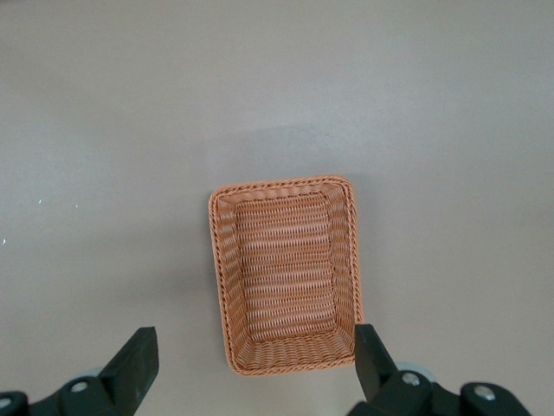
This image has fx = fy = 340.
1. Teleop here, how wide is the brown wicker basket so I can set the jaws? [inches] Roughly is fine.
10 in
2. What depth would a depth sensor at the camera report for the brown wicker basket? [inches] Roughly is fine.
25 in
